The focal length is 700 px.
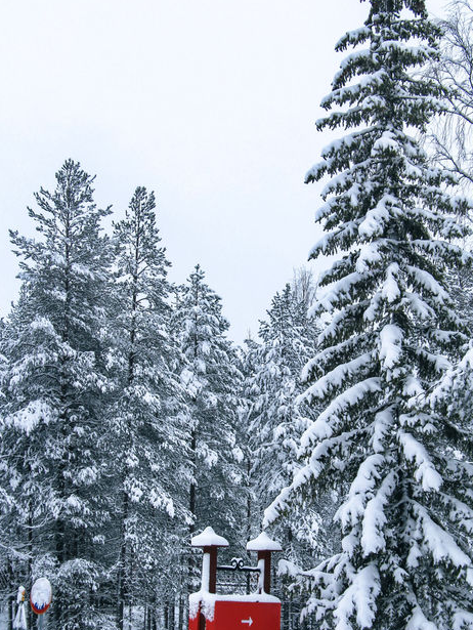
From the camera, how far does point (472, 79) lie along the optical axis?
9.78 m

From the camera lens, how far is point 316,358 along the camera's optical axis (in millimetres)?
10884

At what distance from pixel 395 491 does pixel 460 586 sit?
1614 mm

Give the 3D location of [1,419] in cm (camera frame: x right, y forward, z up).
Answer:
(-709, 2137, -316)

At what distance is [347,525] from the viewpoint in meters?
9.63

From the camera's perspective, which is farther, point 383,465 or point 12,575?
point 12,575

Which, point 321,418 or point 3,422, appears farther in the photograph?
point 3,422

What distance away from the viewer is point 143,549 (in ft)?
73.0

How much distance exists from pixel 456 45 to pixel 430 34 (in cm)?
97

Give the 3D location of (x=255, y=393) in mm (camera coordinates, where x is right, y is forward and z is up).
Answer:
(915, 33378, -3779)

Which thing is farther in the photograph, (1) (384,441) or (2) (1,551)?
(2) (1,551)

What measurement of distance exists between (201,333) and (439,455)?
1880cm

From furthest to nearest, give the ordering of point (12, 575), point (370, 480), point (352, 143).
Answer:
point (12, 575) → point (352, 143) → point (370, 480)

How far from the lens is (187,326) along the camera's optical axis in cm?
2816

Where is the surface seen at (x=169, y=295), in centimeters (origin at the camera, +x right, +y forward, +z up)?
(-241, 2532, 70)

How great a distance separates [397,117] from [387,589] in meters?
7.19

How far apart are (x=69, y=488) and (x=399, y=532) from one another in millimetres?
14643

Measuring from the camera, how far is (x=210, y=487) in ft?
93.2

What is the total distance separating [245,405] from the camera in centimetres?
3308

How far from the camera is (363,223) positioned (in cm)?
995

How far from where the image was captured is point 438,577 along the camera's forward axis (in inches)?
356

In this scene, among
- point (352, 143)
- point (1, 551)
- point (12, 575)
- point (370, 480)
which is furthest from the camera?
point (12, 575)

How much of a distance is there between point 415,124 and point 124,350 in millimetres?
14984
